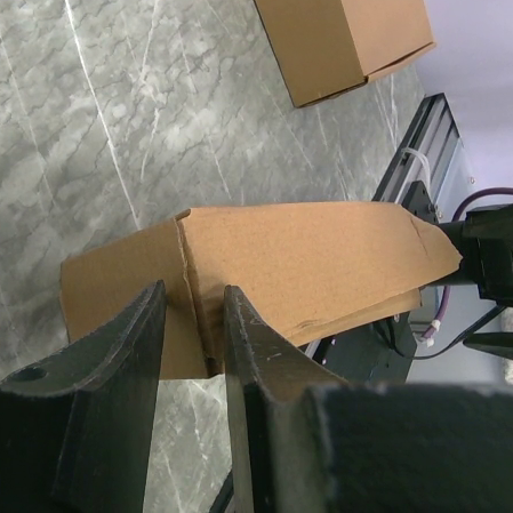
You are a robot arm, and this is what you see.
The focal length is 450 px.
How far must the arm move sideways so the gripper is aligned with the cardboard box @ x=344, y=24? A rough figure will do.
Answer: right 10 cm
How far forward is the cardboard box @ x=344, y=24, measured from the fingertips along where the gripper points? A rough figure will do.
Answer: ~23 cm
